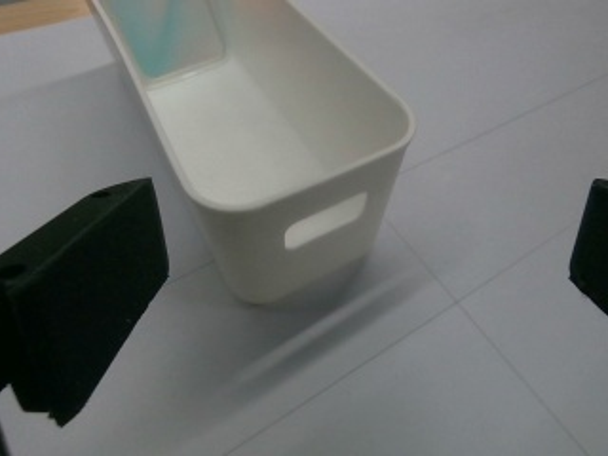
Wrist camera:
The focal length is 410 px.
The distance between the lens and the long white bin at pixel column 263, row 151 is 11.3 inches.
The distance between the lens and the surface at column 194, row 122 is 12.0 inches.
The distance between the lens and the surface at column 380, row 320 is 8.6 inches.
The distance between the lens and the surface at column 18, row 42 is 14.4 inches.
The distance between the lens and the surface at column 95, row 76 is 13.4 inches.
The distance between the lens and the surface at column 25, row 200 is 10.5 inches.
